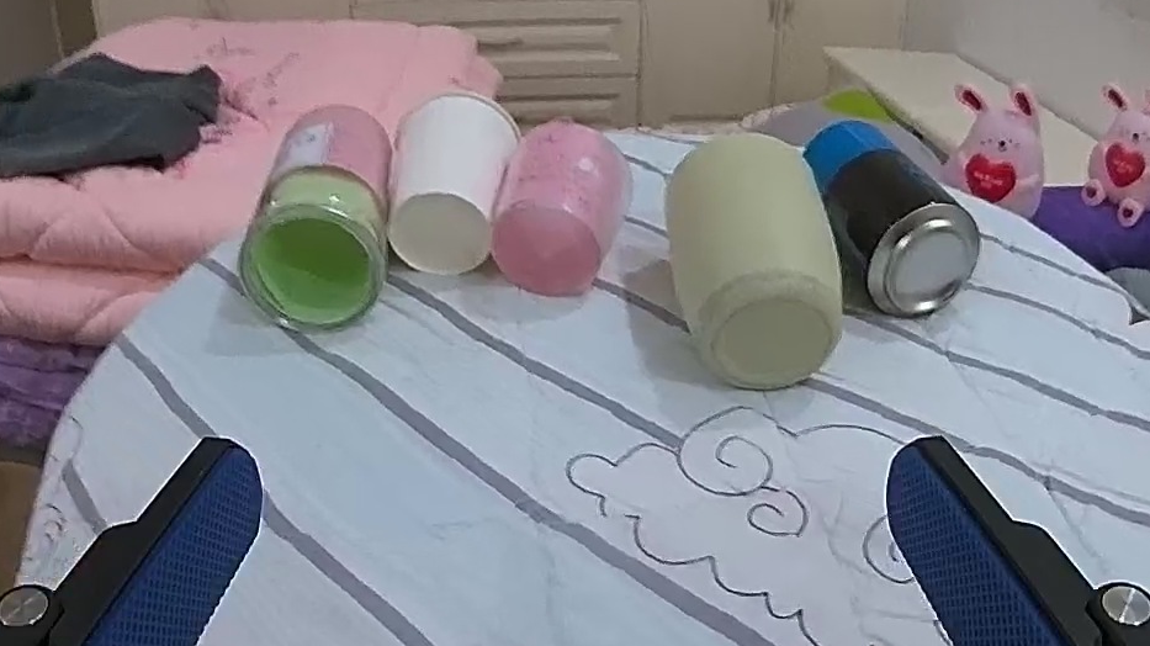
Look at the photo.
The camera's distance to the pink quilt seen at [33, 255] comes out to 32.1 in.
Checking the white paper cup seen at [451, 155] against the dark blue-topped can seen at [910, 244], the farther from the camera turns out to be the white paper cup.
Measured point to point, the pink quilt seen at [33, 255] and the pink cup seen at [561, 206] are 32.8 in apart.
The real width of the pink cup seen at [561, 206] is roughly 2.4 in.
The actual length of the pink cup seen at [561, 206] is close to 3.5 in.
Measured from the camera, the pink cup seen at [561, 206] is 14.0 in away.
